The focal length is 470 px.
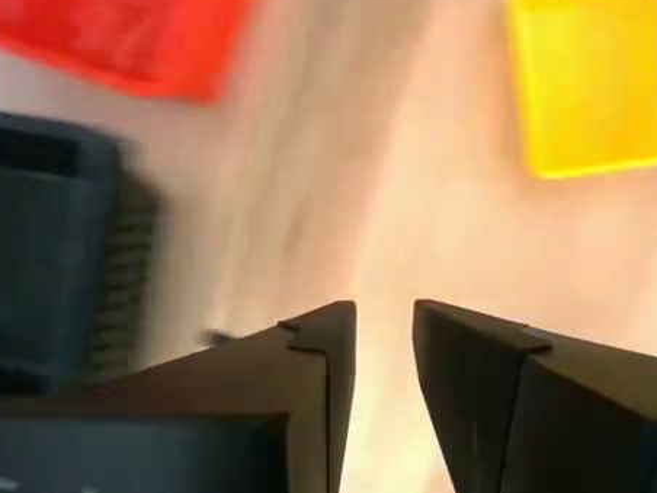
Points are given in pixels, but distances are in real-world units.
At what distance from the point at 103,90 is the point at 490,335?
0.407 m

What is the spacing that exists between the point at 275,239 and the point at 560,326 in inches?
8.19

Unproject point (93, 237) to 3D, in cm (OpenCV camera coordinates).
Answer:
(-14.6, -0.5, 29.6)

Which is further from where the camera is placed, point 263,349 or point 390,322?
point 390,322

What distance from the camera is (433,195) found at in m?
0.334

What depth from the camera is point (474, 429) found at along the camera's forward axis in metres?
0.074

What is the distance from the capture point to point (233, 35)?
1.222ft

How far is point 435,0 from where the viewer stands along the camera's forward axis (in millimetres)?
346

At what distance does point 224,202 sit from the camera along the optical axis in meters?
0.362

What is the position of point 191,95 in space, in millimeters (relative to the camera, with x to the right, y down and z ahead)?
(-105, -115, 361)

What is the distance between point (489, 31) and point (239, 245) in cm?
24.1

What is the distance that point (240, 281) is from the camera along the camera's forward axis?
354mm

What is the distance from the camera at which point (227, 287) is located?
0.355m

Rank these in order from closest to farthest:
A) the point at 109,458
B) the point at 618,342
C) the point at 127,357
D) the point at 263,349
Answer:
1. the point at 109,458
2. the point at 263,349
3. the point at 618,342
4. the point at 127,357

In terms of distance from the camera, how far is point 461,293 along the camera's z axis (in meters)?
0.325

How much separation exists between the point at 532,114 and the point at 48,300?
1.287ft

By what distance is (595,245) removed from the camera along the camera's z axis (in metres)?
0.312

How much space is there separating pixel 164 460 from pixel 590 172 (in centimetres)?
33.4

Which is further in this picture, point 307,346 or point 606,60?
point 606,60

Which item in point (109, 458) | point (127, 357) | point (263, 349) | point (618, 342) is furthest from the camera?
point (127, 357)

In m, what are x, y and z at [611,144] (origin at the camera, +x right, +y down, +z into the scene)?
(0.194, -0.070, 0.314)

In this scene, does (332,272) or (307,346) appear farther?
(332,272)
